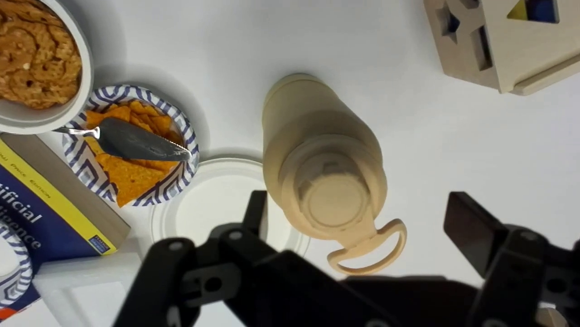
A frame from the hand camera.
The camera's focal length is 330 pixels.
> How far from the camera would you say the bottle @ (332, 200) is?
7.3 inches
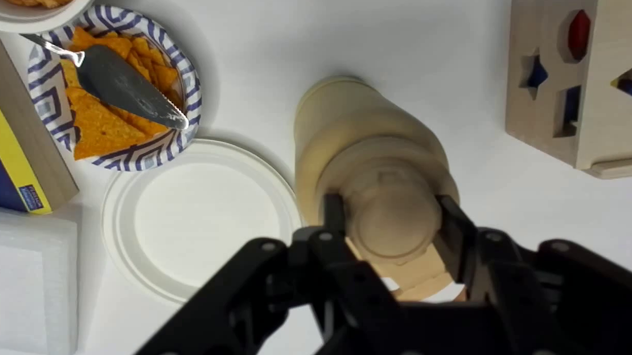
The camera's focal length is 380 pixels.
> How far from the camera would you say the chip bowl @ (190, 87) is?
13.6 inches
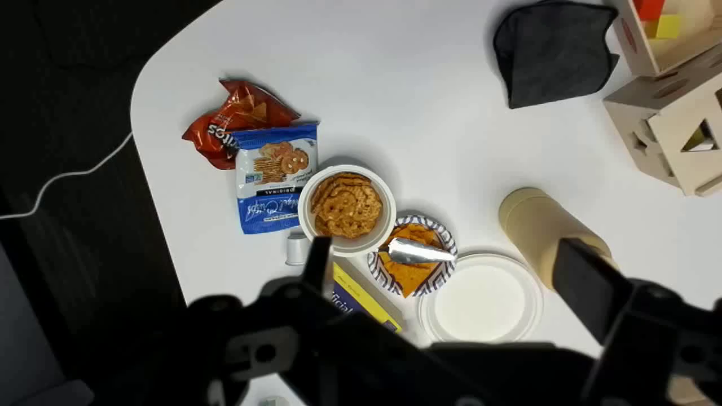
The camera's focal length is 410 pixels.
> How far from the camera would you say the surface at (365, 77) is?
25.0 inches
